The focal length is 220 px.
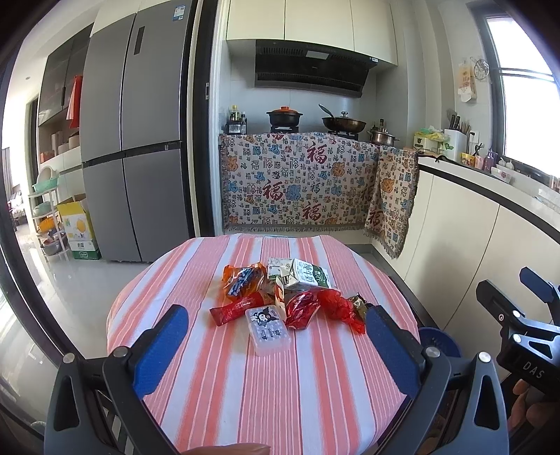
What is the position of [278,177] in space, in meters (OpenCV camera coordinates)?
(0.012, -0.363, 1.180)

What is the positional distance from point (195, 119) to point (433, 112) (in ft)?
5.18

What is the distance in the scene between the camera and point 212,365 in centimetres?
29.3

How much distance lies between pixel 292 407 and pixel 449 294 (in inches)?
34.87

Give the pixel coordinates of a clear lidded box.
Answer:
(268,331)

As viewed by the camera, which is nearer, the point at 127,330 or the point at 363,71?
the point at 127,330

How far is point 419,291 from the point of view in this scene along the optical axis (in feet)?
3.05

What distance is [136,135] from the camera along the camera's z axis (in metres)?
0.94

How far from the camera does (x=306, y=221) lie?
4.345 feet

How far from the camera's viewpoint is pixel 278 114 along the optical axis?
4.099 feet

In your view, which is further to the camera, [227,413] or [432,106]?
[432,106]

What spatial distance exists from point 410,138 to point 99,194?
2.19 metres

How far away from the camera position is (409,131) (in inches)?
46.04

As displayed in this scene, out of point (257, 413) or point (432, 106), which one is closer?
point (257, 413)

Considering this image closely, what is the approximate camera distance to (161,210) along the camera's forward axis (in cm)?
114.9

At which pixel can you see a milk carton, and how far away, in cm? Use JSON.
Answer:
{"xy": [308, 277], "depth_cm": 39.5}

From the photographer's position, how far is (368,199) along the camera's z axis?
1284mm

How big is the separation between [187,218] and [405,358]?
1279mm

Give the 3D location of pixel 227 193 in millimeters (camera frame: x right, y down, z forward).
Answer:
(-279, -282, 1200)
